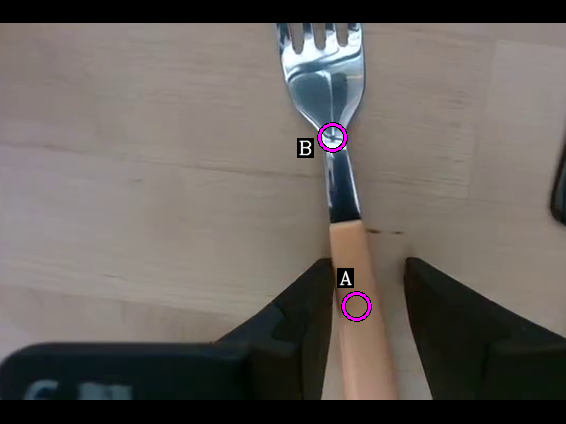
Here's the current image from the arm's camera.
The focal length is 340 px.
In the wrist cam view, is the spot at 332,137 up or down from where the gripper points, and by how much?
Up by 4.3 cm.
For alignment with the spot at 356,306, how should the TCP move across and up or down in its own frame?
Left by 0.3 cm, then down by 0.1 cm.
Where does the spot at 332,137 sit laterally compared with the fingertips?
Left by 1.0 cm.
